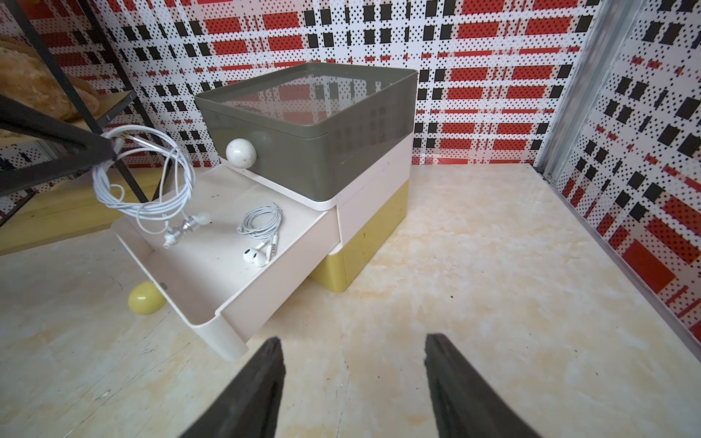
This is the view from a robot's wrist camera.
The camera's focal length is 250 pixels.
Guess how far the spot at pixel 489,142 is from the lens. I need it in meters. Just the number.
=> 0.56
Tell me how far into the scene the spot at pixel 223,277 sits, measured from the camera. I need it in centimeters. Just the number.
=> 27
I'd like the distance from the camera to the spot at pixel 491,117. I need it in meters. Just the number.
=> 0.53
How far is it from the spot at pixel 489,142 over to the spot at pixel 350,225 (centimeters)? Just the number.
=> 44
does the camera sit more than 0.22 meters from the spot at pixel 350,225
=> yes
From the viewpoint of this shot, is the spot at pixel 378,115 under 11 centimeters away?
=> no
